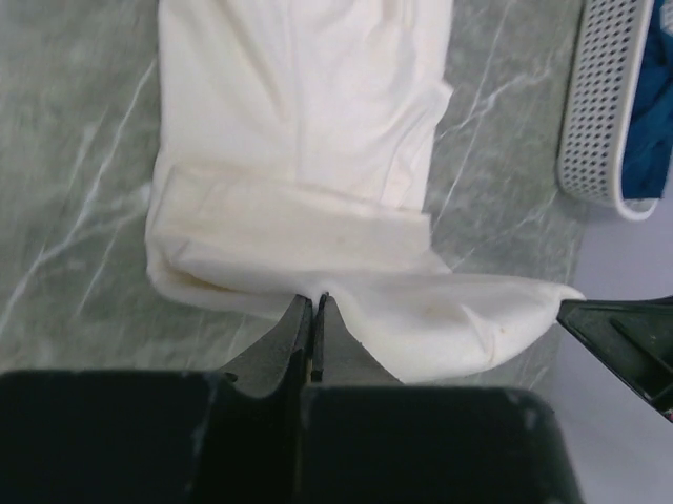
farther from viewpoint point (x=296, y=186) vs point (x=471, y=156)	point (x=471, y=156)
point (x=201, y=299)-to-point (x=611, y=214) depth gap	44 cm
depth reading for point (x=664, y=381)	26 cm
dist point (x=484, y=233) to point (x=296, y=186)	29 cm
